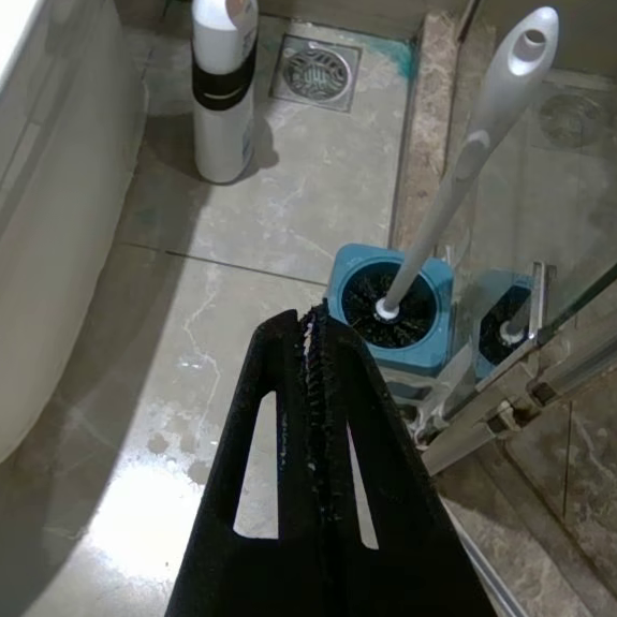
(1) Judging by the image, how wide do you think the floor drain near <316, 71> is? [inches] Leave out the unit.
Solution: 3.7
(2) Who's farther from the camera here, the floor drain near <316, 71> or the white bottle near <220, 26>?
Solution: floor drain
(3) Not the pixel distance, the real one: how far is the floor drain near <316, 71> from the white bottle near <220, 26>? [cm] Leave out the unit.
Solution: 30.3
